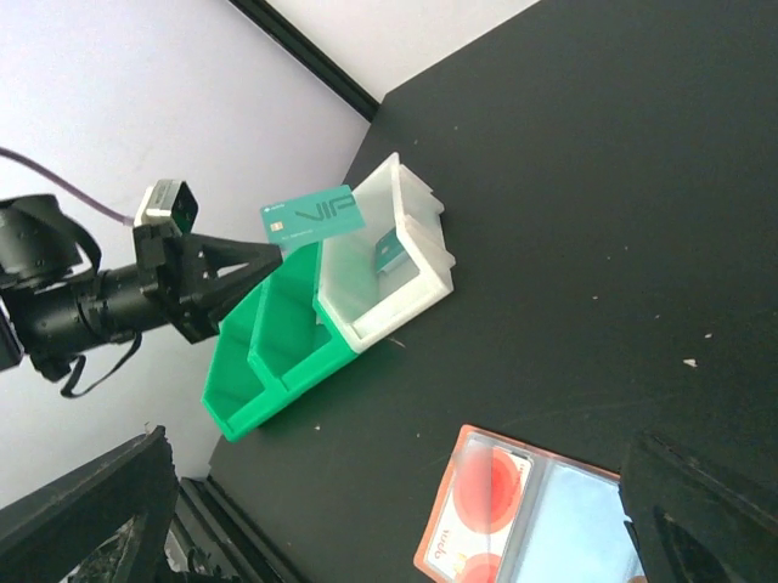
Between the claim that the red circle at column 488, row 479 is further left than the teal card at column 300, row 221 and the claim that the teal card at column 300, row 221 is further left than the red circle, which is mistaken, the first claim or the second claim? The first claim
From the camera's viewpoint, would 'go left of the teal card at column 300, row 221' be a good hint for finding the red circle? No
